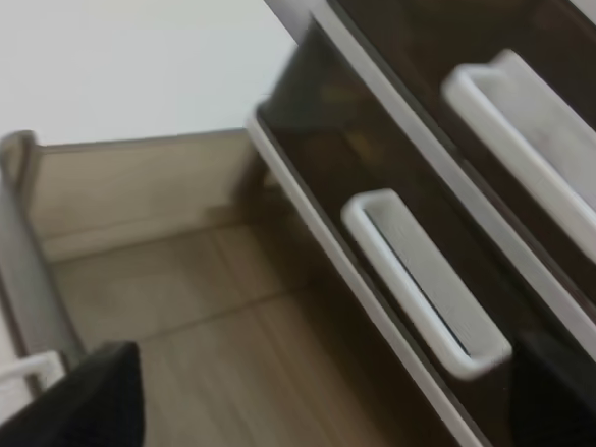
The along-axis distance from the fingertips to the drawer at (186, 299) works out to 26 cm.
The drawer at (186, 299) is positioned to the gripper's left.
